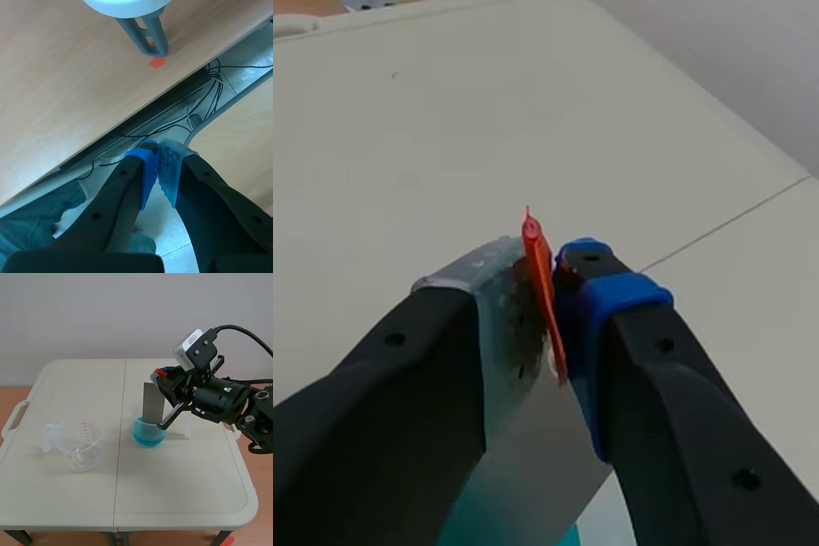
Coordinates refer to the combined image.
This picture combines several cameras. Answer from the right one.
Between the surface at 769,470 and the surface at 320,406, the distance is 48 millimeters.
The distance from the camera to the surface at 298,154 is 368 millimeters.
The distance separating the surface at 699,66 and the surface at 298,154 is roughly 414 millimeters.
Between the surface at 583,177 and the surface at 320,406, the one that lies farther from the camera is the surface at 583,177.
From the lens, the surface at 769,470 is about 65 millimeters away.
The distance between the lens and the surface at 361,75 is 420 millimeters.
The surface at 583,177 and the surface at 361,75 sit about 150 millimeters from each other.
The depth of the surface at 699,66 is 642 millimeters.
